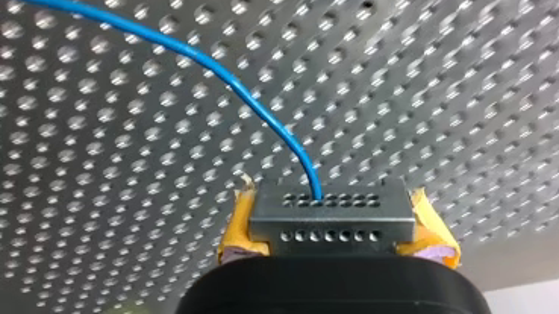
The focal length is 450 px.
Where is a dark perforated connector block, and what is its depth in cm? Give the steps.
Location: (355, 223)
Edges: (250, 219), (412, 217)
Span in pixels = sqrt((412 - 250)^2 + (219 - 217)^2) = 162 px
Physical span: about 4.0 cm
Depth = focal length * physical span / span in pixels = 450 * 4.0 / 162 = 11.1 cm
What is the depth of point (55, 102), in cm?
26.5
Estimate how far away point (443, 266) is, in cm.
8.3
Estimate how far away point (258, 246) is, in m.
0.11
